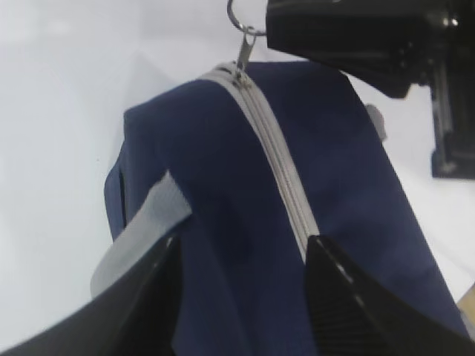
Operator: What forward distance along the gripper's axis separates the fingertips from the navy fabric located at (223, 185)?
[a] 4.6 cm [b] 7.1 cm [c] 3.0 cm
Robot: c
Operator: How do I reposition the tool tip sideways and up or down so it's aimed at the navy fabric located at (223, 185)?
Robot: left: 0.9 cm and up: 1.8 cm
